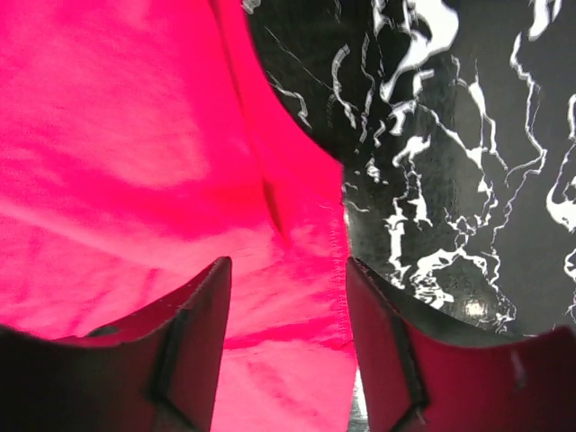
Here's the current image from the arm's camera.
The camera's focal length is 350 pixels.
Distance from the jaw tips to the red cloth at (155, 159) along the approach axis? Give it in millimetres. Reply in plain English.
Approx. 79 mm.
Is the red cloth at (155, 159) sitting left or right of the fingertips? Reply in plain English.
Left, no doubt.
